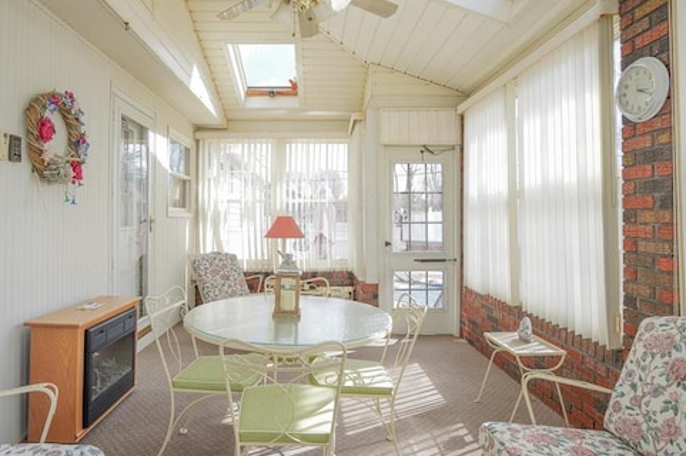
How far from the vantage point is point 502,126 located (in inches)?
141

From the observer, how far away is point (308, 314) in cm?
251

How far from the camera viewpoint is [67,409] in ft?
7.41

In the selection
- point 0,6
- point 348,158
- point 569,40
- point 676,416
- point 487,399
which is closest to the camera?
point 676,416

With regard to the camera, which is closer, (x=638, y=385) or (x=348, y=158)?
(x=638, y=385)

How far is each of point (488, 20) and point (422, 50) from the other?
86 cm

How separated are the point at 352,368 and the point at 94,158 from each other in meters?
2.47

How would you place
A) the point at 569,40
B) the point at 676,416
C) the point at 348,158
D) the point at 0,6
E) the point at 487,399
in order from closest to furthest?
the point at 676,416, the point at 0,6, the point at 569,40, the point at 487,399, the point at 348,158

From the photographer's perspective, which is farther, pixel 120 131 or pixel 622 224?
pixel 120 131

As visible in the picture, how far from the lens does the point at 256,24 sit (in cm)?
419

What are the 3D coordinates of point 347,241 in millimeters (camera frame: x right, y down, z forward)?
(45, 175, 5629)

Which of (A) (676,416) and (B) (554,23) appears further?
(B) (554,23)

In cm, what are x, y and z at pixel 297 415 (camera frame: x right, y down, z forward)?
(-20, 79, 177)

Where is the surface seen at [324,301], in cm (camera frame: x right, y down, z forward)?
(-14, 50, 288)

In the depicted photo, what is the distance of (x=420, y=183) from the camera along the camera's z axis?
4.63 meters

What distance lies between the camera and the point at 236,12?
2385mm

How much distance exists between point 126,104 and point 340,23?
85.0 inches

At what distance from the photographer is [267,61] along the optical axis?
17.0 ft

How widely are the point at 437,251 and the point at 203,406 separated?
113 inches

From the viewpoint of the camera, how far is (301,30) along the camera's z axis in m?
2.42

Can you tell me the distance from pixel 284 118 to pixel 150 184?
7.15ft

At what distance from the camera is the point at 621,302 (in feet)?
7.83

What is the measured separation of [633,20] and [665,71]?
1.30ft
